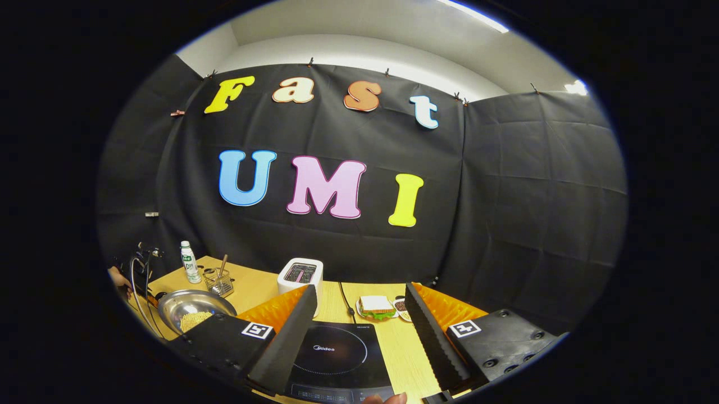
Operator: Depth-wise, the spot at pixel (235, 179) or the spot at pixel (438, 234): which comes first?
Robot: The spot at pixel (235, 179)
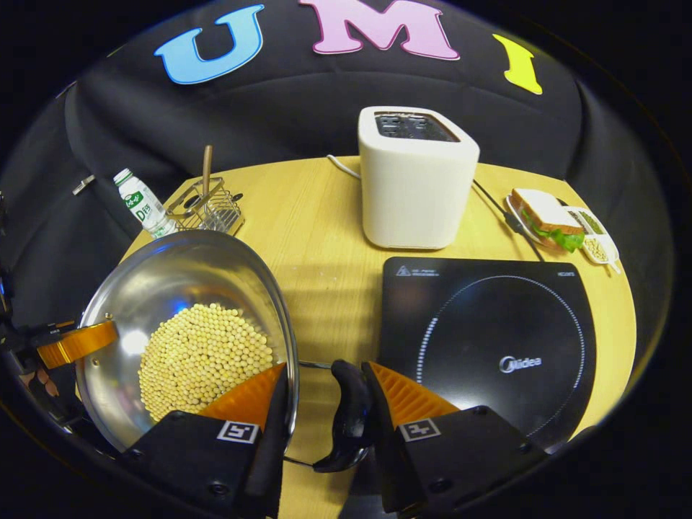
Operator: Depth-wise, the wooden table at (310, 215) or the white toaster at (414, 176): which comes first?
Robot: The white toaster
